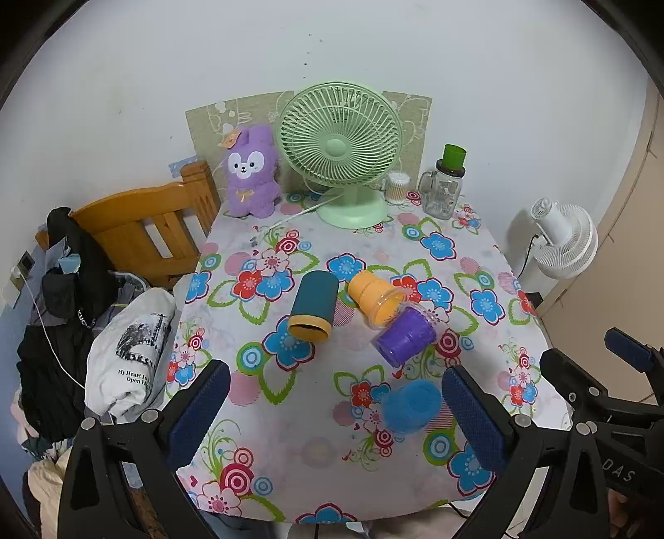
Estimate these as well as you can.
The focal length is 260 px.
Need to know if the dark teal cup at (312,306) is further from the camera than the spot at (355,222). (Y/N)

N.

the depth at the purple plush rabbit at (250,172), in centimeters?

I'd estimate 51.1 cm.

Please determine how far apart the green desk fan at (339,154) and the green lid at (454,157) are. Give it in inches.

About 11.1 in apart.

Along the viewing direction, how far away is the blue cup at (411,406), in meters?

Estimated at 0.260 m.

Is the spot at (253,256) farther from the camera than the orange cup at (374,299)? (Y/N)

Y.

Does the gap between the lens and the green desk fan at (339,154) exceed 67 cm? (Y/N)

N.

